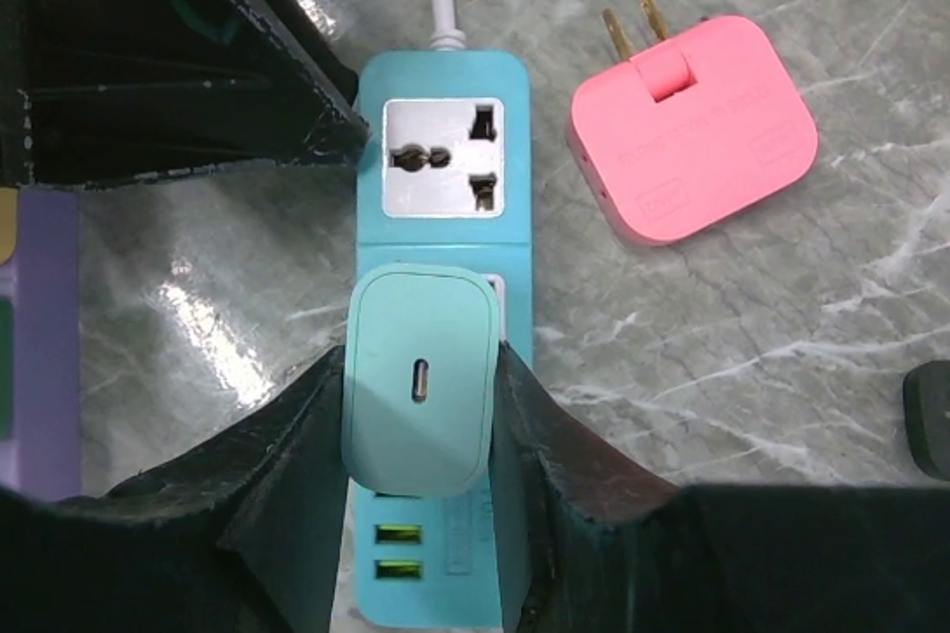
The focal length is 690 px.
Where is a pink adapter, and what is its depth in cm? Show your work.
Position in the image: (696, 129)
Endpoints: (578, 158), (777, 58)
Size in the image = √((777 − 578)² + (158 − 58)²) = 223 px
True size ≈ 6.7 cm
Distance = focal length × true size ÷ size in the image = 690 × 6.7 ÷ 223 = 20.7 cm
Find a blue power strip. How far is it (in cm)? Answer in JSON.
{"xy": [455, 593], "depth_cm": 18.2}
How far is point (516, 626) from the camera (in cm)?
9.4
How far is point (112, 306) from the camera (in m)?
0.223
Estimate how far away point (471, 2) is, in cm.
22.6
